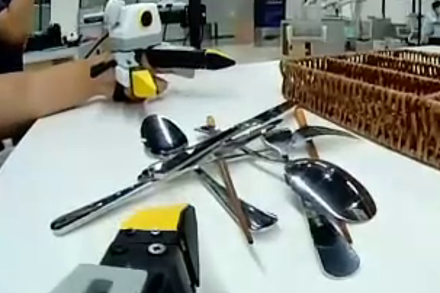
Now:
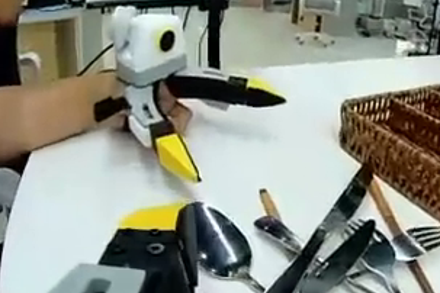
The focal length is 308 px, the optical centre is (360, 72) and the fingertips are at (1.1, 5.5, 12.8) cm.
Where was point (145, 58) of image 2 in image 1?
[130, 30]
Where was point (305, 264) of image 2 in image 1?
[219, 138]
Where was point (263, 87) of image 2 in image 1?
[220, 52]
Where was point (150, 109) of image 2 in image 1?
[132, 62]
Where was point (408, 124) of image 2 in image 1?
[342, 72]
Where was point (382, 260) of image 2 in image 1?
[281, 139]
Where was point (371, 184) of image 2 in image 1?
[296, 110]
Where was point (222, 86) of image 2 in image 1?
[188, 55]
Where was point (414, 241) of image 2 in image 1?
[313, 129]
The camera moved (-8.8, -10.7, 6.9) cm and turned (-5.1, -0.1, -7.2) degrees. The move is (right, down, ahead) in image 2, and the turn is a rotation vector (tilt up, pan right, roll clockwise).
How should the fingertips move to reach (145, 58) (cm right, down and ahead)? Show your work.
Same point in image 1: (130, 30)
Lens distortion: too large to triangulate
Estimated depth ≈ 24.5 cm
Right of the camera ≈ -20.9 cm
Down from the camera ≈ -1.4 cm
From the fingertips = (right, down, depth) - fingertips = (-20.9, -1.4, 24.5) - (1.1, 5.5, 12.8) = (-22.0, -6.9, 11.7) cm
Between the fingers? no
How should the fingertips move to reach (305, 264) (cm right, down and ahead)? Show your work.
Same point in image 1: (219, 138)
Lens distortion: too large to triangulate
Estimated depth ≈ 17.1 cm
Right of the camera ≈ -3.6 cm
Down from the camera ≈ 12.7 cm
From the fingertips = (right, down, depth) - fingertips = (-3.6, 12.7, 17.1) - (1.1, 5.5, 12.8) = (-4.7, 7.2, 4.3) cm
Between the fingers? no
